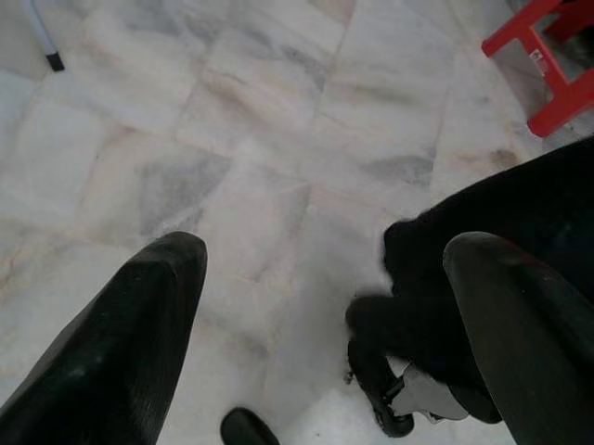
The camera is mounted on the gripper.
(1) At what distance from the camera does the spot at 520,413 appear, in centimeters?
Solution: 7.2 centimeters, roughly.
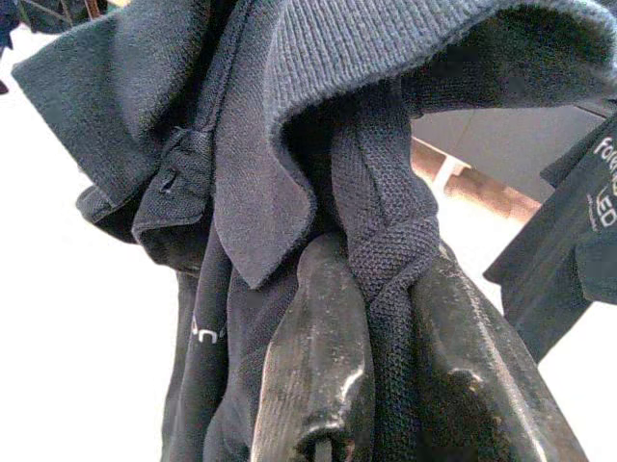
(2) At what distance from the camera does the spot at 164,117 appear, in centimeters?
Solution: 12.5 centimeters, roughly.
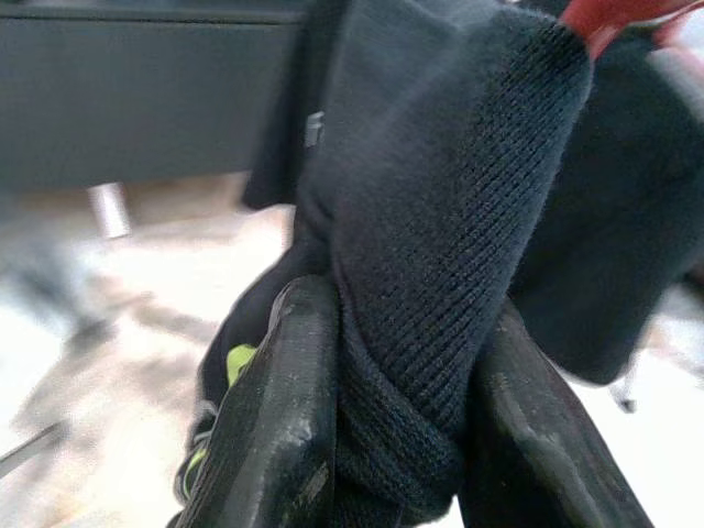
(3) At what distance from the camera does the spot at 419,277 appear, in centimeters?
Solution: 6.4 centimeters, roughly.
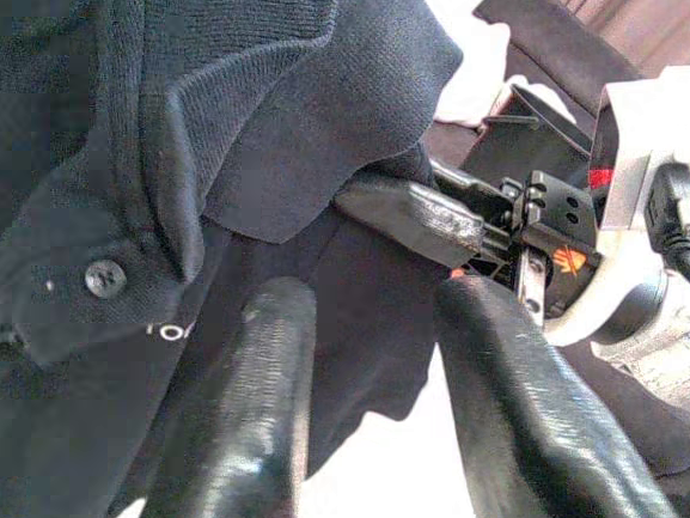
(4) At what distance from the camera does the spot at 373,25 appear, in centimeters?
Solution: 13.3 centimeters, roughly.
